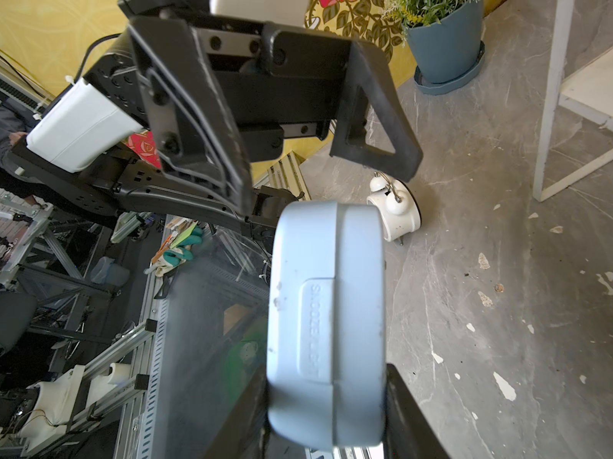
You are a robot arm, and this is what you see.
Query: Do you think pixel (402,419) or pixel (312,114) is closer to the camera?
Result: pixel (402,419)
Query: How far off is pixel (334,237) from whoever took this picture in millimetres?
Result: 89
Query: What distance separates pixel (512,426) from the camera in millimetres?
Result: 251
Query: Which one is more distant from the lens: pixel (111,181) or pixel (459,48)?
Result: pixel (459,48)
Query: Where along the depth axis is pixel (364,434), counting from the camera in millimetres?
Result: 77
